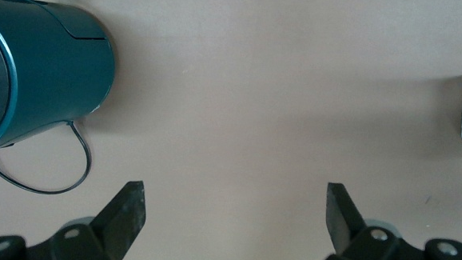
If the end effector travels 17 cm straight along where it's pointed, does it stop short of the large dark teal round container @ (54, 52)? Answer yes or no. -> yes
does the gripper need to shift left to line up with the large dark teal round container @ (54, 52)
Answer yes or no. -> yes
